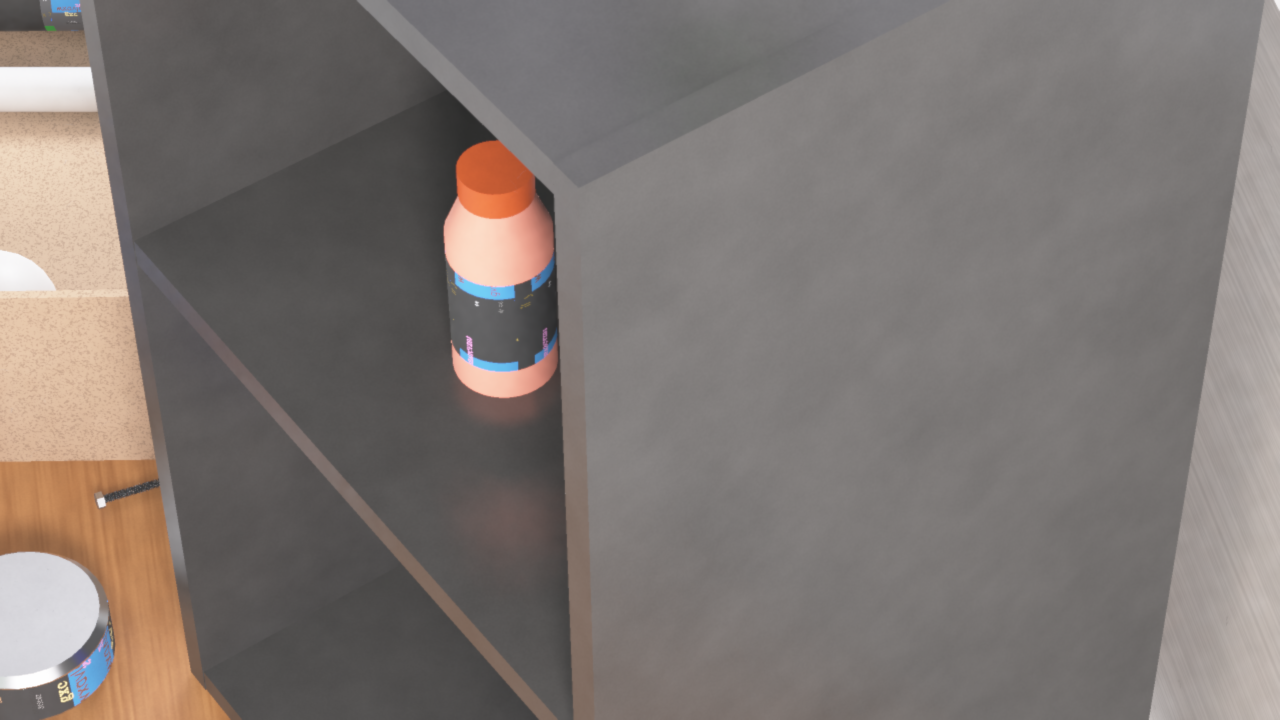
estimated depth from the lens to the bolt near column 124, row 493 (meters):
1.77
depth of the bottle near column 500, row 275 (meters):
1.35
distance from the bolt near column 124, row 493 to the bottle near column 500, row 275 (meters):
0.48
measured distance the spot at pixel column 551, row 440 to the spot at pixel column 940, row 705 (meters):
0.19
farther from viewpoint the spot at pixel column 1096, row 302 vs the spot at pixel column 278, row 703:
spot at pixel column 278, row 703
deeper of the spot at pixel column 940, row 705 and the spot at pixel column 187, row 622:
spot at pixel column 187, row 622
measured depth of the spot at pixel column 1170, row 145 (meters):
1.26
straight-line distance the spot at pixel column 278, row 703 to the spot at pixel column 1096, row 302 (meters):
0.54
